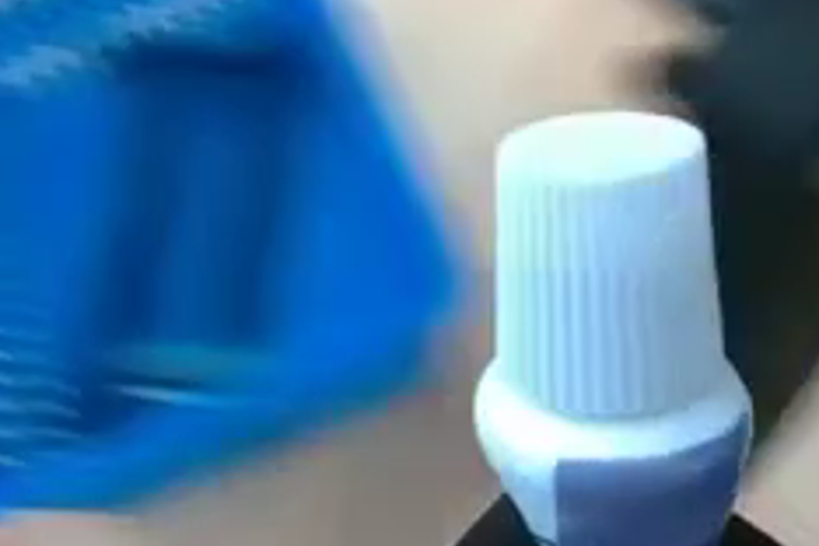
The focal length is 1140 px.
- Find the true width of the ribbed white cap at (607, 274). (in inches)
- Around 0.6 inches across.
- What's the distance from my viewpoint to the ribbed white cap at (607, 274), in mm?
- Close to 78 millimetres.
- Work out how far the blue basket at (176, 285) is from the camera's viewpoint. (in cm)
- Its depth is about 28.6 centimetres.
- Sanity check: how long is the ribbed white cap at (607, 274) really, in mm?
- My estimate is 22 millimetres.
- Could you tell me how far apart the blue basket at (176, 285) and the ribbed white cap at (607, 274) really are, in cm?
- Roughly 22.8 centimetres in a straight line.
